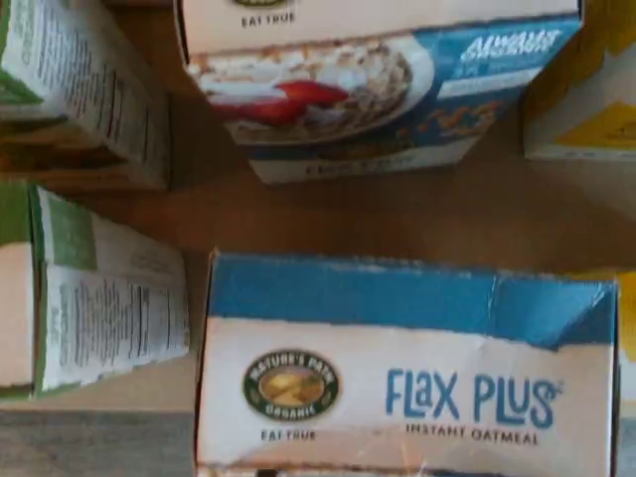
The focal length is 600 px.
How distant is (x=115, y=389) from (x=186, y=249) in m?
0.10

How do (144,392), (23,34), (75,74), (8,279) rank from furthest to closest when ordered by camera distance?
(144,392) > (75,74) > (23,34) > (8,279)

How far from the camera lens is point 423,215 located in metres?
0.38

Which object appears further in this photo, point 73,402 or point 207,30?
point 73,402

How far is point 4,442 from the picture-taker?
45.3 centimetres

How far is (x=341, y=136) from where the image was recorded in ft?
0.92

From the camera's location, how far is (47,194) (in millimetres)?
193

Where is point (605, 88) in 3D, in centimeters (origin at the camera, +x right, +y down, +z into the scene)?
(13.2, -7.6, 28.5)

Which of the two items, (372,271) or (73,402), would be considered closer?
(372,271)

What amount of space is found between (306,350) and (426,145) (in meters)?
0.17

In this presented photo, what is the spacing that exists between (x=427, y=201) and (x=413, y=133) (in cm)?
9.9

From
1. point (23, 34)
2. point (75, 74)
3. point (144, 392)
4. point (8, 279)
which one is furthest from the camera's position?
point (144, 392)

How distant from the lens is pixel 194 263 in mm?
381

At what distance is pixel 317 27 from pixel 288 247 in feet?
0.67

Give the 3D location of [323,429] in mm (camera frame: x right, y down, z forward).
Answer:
(-1, 54, 181)

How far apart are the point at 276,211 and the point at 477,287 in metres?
0.22

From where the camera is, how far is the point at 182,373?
0.38m

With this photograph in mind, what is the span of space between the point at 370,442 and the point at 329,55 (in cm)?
12.3

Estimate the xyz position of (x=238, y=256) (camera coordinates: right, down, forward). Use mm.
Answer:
(-27, 2, 182)

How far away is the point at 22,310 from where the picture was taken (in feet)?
0.58

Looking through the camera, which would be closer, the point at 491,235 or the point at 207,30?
the point at 207,30

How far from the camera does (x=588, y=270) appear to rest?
14.99 inches

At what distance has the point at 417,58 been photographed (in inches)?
8.10
